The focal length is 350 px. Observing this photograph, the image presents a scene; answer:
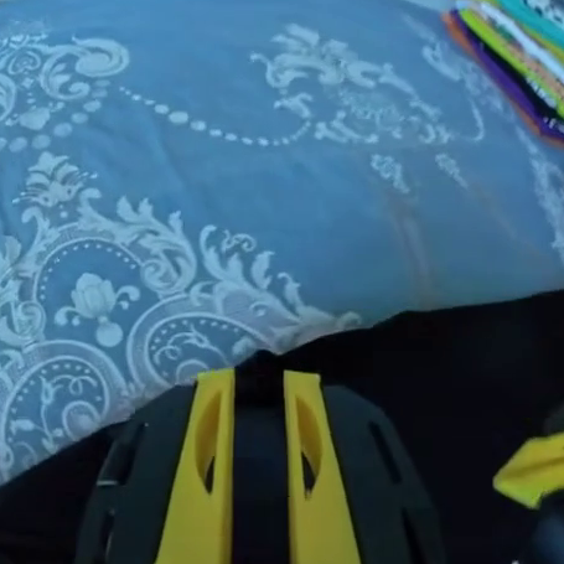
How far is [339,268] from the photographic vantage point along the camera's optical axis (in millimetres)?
416

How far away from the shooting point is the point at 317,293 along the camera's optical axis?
39.3 cm

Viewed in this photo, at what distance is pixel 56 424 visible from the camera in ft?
0.843

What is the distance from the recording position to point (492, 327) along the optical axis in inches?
16.69

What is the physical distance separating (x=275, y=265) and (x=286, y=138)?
0.690 feet

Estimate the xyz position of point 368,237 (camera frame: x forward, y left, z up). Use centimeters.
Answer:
(45.0, -11.0, 6.0)

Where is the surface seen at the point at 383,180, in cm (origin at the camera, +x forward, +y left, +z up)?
(50.8, -14.7, 15.4)

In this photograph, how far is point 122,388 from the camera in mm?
290

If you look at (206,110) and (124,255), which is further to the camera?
(206,110)

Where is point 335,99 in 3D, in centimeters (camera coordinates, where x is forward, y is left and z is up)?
(56.7, -9.0, 31.2)

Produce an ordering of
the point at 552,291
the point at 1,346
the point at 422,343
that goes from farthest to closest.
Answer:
the point at 552,291
the point at 422,343
the point at 1,346

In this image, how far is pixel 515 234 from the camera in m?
0.567

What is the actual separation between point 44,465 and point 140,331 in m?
0.154

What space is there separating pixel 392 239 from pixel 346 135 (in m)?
0.188

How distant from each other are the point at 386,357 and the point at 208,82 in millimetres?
469

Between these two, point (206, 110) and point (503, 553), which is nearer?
point (503, 553)

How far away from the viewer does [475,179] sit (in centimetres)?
59.6

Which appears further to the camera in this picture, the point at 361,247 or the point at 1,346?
the point at 361,247

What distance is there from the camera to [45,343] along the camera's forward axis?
287 millimetres

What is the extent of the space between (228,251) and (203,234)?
0.033m

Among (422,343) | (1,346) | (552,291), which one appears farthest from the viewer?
(552,291)

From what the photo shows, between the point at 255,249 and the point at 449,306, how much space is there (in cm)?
26.3

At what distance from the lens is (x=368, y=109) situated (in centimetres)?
58.4
